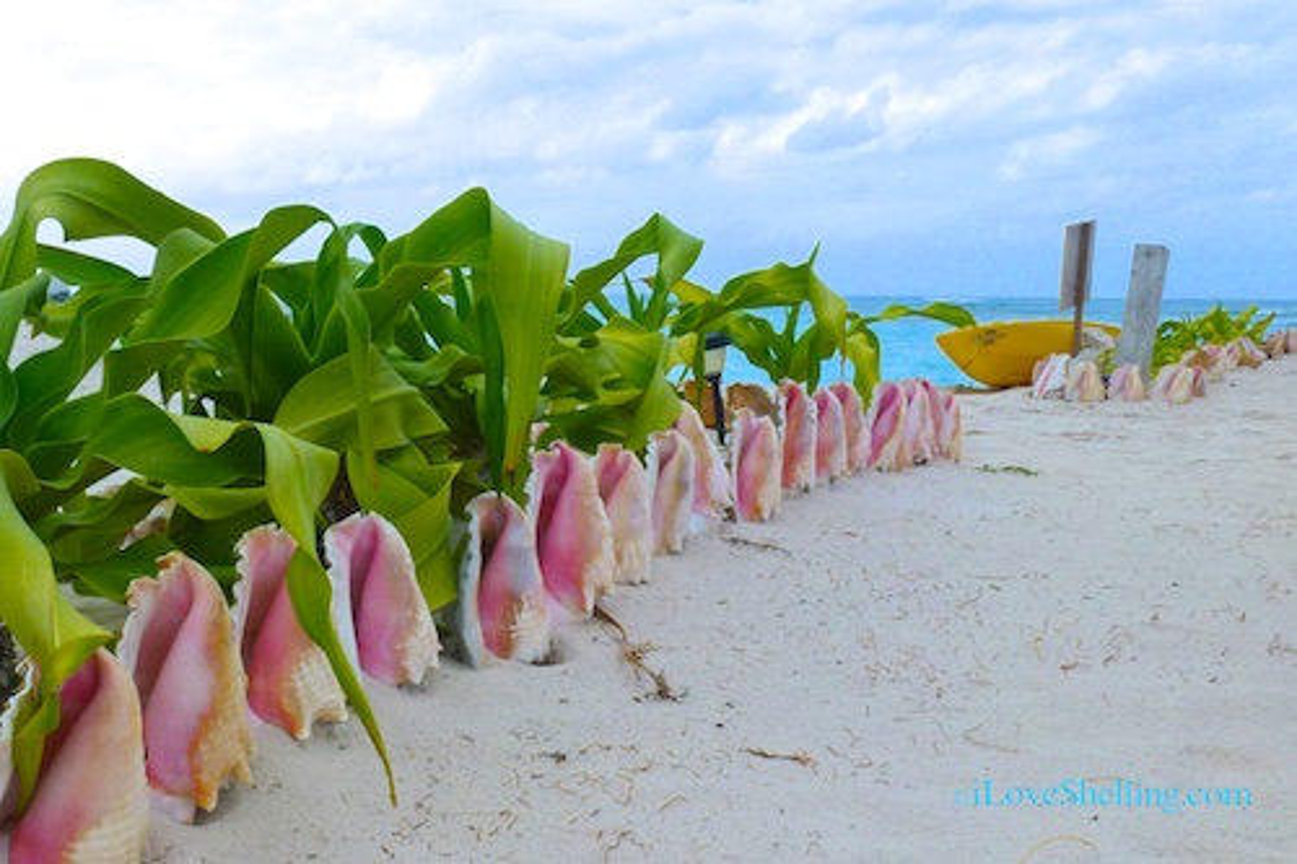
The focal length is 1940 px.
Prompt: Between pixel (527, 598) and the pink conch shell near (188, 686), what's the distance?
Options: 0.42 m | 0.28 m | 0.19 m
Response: 0.42 m

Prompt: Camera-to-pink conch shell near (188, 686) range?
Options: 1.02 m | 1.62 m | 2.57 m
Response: 1.62 m

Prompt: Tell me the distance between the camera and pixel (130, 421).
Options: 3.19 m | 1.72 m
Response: 1.72 m

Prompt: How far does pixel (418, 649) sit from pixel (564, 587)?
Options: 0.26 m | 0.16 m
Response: 0.26 m

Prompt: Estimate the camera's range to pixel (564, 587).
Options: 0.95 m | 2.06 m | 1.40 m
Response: 2.06 m

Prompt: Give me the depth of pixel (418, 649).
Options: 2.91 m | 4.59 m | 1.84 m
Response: 1.84 m

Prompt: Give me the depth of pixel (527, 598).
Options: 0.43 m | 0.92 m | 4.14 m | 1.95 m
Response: 1.95 m

